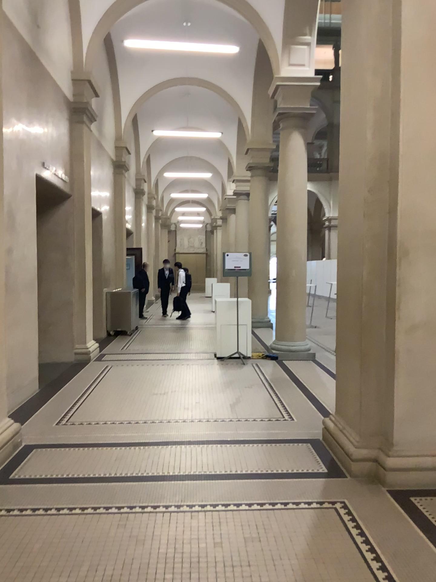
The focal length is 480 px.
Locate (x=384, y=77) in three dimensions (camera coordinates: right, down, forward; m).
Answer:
(1.22, -1.52, 3.53)

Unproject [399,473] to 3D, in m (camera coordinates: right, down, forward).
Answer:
(1.30, 1.34, 3.43)

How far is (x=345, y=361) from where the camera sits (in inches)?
147

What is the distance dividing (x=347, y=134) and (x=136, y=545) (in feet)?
10.3

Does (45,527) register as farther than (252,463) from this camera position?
No

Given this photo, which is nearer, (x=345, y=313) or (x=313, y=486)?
(x=313, y=486)

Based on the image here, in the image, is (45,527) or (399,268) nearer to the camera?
(45,527)

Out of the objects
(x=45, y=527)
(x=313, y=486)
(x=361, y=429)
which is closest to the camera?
(x=45, y=527)

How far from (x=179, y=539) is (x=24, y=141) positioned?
3.51 metres

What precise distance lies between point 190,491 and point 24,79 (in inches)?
149

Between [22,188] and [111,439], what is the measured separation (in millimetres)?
2367

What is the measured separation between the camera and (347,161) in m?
3.69

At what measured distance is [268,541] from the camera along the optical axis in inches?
108

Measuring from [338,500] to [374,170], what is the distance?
2.35 m

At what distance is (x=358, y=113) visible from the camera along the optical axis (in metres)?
3.63

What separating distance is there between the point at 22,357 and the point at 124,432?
1.18 meters

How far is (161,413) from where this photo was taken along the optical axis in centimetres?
493

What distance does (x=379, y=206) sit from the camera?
357 cm

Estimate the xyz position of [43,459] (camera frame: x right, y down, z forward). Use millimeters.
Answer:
(-1393, 1397, 3863)

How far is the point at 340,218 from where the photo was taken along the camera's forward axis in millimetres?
3785

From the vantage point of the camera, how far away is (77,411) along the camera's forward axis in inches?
196

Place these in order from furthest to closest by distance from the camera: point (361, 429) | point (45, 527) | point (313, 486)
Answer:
point (361, 429), point (313, 486), point (45, 527)

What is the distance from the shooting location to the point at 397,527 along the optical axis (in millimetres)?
2896
